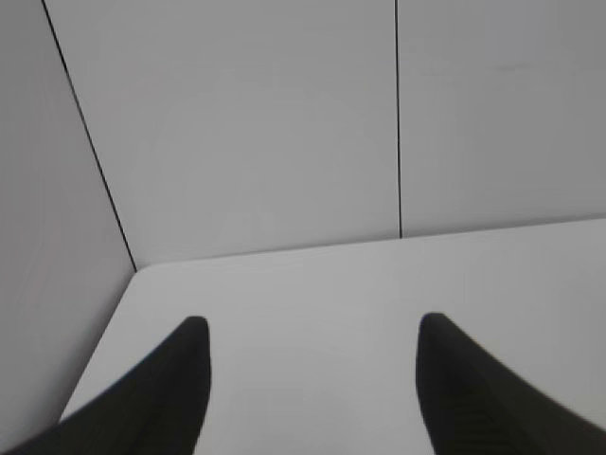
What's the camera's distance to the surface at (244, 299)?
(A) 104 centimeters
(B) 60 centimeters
B

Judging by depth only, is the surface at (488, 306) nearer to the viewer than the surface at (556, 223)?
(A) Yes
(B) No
A

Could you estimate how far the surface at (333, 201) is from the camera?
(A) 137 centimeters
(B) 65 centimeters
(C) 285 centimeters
B

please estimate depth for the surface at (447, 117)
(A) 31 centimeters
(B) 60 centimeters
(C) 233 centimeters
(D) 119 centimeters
B

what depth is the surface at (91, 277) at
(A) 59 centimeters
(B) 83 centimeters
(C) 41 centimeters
A

